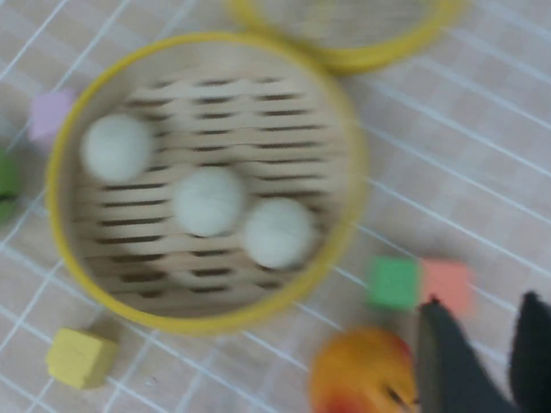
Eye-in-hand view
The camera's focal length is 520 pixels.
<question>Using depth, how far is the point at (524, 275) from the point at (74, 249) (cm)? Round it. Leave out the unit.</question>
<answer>35</answer>
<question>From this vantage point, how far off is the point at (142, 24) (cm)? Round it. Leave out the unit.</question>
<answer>44</answer>
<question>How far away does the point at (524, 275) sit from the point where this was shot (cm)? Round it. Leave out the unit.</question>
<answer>42</answer>
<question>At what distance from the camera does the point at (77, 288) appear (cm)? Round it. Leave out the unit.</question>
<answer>42</answer>
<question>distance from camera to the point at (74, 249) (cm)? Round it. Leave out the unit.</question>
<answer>37</answer>
